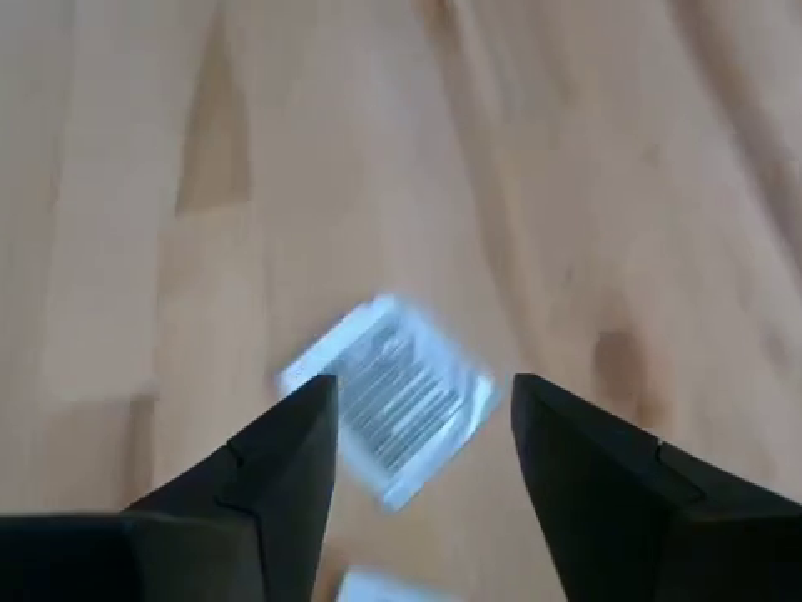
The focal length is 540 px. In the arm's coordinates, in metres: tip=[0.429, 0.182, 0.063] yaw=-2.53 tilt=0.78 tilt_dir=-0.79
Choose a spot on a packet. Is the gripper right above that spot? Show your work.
Packet: at (388, 397)
Spot straight below the gripper: (447, 445)
Gap right in the image ~ -0.019 m
Gap up in the image ~ 0.015 m
Image right, in the arm's axes = (cos(yaw), sin(yaw)) = (cos(-2.53), sin(-2.53)) = (-0.819, -0.574)
Image up, in the arm's axes = (-sin(yaw), cos(yaw)) = (0.574, -0.819)
Move = gap right * image right + gap up * image up = -0.019 * (-0.819, -0.574) + 0.015 * (0.574, -0.819) = (0.024, -0.001) m
New position = tip + move = (0.429, 0.182) + (0.024, -0.001) = (0.453, 0.181) m
Distance to move = sqrt(0.024**2 + (-0.001)**2) = 0.024 m
Lined up (within 0.02 m)? 0.024 >= 0.02, so no
